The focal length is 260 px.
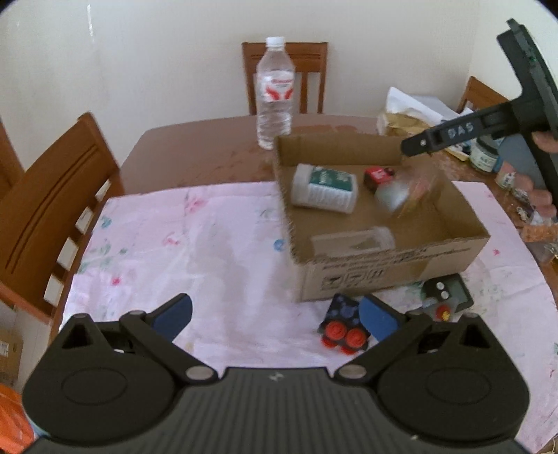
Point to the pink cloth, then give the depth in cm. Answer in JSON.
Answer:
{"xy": [209, 244], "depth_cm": 32.9}

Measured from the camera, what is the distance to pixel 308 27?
0.914m

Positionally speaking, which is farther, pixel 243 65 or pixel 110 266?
pixel 243 65

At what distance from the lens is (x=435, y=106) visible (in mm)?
1043

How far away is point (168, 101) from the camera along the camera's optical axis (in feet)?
3.615

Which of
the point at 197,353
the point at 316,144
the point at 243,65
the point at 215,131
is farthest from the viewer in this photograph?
the point at 243,65

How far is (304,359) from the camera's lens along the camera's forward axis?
0.236 m

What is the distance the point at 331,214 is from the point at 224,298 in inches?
6.87

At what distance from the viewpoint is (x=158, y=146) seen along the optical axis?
52.7cm

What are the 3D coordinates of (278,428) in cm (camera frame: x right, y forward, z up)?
(0.0, 4.1, -3.8)

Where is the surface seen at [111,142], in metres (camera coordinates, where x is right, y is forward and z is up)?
(-0.935, 1.194, 0.525)

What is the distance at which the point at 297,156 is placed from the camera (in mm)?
415

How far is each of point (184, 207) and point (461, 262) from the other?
1.307 ft

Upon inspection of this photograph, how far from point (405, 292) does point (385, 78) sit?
129.5 centimetres

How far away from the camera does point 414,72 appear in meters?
1.076

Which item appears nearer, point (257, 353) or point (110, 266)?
point (257, 353)

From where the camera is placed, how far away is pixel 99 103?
3.318 feet

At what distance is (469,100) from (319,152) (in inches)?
54.38
